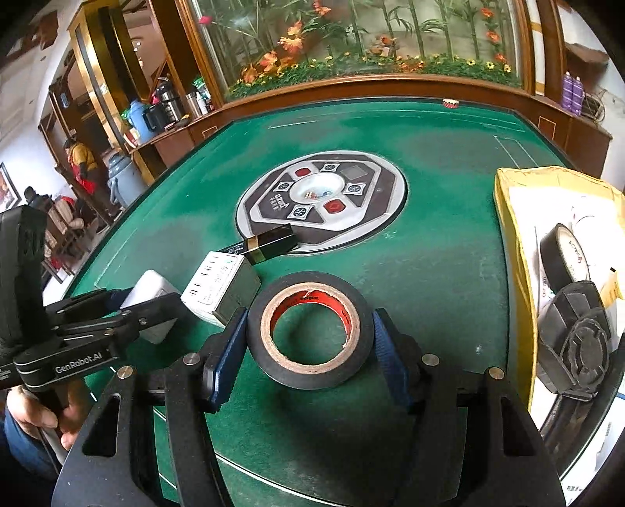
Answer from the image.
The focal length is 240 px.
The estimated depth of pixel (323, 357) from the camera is 14 cm.
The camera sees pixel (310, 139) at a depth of 37 cm.
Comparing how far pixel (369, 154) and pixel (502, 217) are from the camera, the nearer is pixel (502, 217).
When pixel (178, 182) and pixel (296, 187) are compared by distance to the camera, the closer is pixel (296, 187).
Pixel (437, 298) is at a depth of 14 cm.
